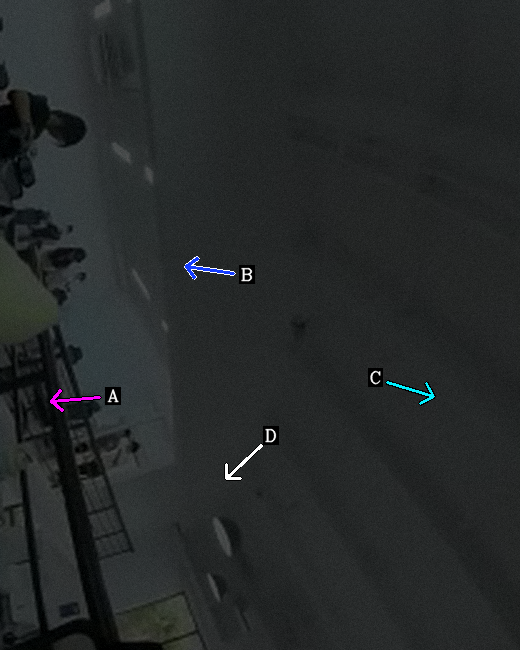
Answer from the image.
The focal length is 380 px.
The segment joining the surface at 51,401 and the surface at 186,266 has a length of 215 cm.
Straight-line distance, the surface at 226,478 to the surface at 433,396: 390 cm.
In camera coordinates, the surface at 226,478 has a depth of 605 cm.
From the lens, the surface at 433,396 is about 330 cm away.
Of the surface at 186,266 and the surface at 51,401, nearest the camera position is the surface at 51,401.
